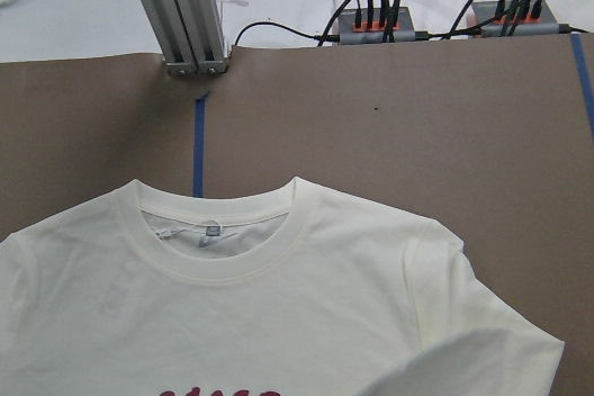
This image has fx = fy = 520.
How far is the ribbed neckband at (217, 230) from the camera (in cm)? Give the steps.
Actual size ≈ 17.4 cm
Edge pixels: (127, 232), (303, 230)
Size in the image = √((303 - 127)² + (232 - 230)²) = 176 px
Depth = focal length × actual size / size in the image = 520 × 17.4 / 176 = 51.4 cm
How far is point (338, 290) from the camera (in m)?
0.48
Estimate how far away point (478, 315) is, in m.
0.47
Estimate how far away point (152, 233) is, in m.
0.51
